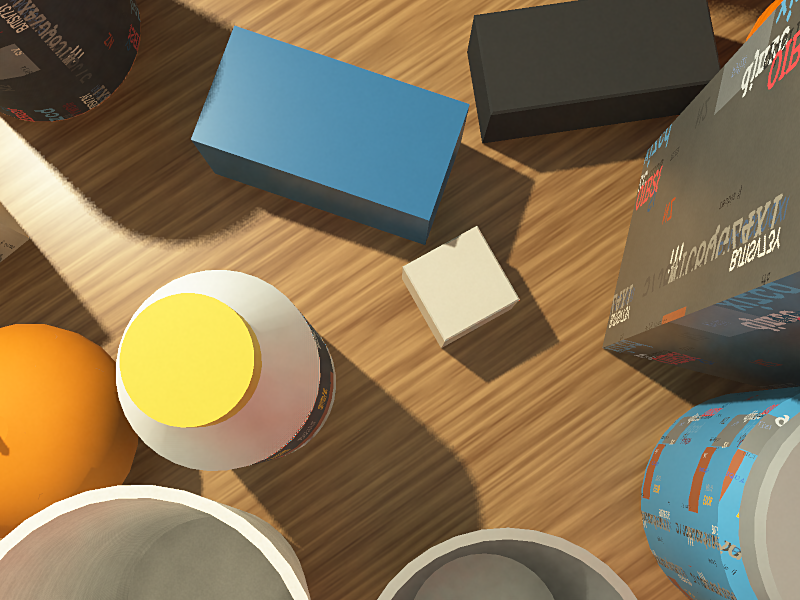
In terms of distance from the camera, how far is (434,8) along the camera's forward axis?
14.37 inches

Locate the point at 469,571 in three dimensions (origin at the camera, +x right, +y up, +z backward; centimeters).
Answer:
(2.3, -9.0, -33.6)

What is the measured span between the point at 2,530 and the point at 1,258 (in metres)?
0.099

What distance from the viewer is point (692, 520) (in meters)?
0.279

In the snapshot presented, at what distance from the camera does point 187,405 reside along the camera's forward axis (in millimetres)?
225

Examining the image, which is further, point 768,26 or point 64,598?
point 64,598

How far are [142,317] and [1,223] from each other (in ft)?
0.413

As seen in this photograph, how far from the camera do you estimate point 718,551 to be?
258 mm

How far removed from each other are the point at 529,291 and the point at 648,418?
0.059 metres

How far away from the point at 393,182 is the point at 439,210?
0.149ft

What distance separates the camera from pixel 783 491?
23.9 centimetres

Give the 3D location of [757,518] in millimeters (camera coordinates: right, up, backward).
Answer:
(84, -51, -239)

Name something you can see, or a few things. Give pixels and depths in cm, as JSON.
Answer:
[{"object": "box", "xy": [588, 64], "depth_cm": 32.7}, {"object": "block", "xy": [330, 134], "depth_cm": 31.5}]

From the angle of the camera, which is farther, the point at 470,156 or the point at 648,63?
the point at 470,156

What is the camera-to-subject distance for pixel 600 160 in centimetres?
35.8

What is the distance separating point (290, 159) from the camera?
0.314 meters

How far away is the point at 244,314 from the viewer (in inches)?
9.68

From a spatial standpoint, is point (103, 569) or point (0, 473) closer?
point (0, 473)
